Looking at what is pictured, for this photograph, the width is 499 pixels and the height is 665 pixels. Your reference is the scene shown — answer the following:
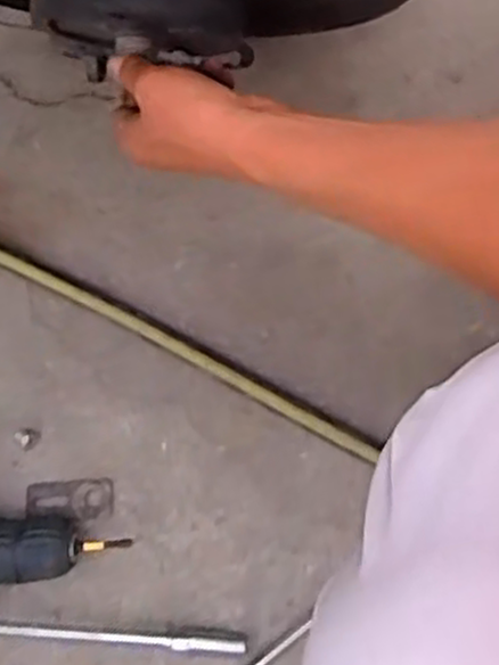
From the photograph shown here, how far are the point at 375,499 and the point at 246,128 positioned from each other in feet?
0.723

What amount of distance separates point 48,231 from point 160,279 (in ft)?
0.320

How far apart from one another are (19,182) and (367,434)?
33.2 centimetres

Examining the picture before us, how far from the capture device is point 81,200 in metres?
0.672

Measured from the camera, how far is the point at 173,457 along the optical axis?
648 millimetres

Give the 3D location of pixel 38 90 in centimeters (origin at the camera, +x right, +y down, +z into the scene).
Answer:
(-17.4, -19.7, 68.2)

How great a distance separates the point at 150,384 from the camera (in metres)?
0.651

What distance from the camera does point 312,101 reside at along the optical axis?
0.649 meters

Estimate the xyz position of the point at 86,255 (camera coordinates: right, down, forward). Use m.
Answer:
(-0.126, -0.061, 0.668)

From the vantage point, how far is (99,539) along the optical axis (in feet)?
2.097

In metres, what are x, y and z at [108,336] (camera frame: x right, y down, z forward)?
(-0.104, 0.000, 0.654)

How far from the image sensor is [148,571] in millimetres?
641

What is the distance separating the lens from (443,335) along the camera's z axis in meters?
0.640

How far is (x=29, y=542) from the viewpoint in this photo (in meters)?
0.617

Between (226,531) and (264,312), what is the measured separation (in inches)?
6.09

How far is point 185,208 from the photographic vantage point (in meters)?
0.663

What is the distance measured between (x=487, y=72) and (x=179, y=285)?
0.964ft

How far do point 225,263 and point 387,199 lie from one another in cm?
30.8
